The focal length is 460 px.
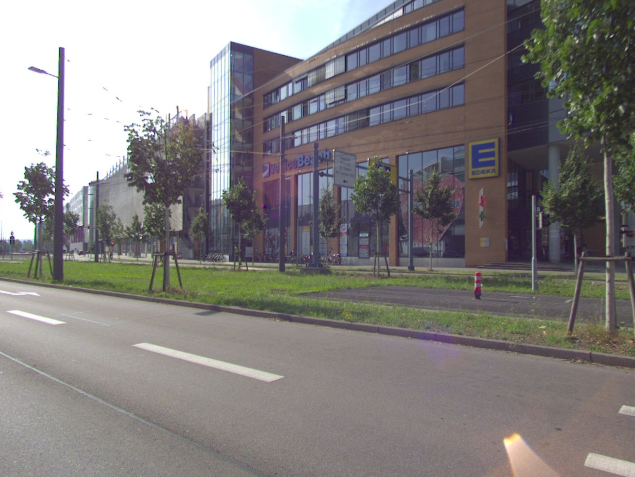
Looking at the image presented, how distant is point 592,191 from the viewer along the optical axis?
27.7 m

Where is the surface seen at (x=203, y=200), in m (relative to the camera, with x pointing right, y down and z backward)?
(-18.40, -5.94, -73.90)

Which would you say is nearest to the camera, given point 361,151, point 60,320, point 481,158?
point 60,320

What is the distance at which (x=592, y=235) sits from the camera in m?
65.3

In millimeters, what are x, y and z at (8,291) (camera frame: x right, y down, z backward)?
(-11015, 1840, -16020)

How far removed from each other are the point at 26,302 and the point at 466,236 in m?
34.2

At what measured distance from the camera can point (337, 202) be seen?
4997 cm

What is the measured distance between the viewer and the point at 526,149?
39944mm

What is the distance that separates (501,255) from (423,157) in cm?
1369

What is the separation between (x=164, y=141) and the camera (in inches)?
553

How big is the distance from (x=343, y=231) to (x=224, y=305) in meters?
39.4

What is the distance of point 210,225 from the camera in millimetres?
55397

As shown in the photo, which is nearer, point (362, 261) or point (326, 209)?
point (326, 209)

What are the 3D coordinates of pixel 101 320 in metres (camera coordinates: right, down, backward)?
(-4.54, 1.66, -9.54)

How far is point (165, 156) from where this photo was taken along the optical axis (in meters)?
14.2

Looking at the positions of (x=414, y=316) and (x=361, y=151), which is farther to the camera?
(x=361, y=151)

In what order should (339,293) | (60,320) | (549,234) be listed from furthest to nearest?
(549,234) > (339,293) > (60,320)

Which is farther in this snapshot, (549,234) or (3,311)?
(549,234)

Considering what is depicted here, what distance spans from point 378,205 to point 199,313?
15.2 meters

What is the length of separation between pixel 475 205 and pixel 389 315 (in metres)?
32.3

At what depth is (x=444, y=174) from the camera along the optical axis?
41.4 metres

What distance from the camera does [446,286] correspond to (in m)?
18.9

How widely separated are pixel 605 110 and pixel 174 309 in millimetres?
9056
